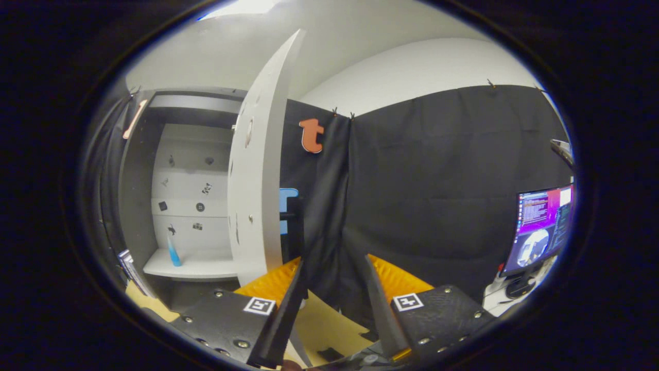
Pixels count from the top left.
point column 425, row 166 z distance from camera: 77 centimeters.
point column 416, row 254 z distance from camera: 74 centimeters.
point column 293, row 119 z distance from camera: 101 centimeters.
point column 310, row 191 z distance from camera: 111 centimeters.
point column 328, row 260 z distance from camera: 118 centimeters.
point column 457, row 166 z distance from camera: 63 centimeters.
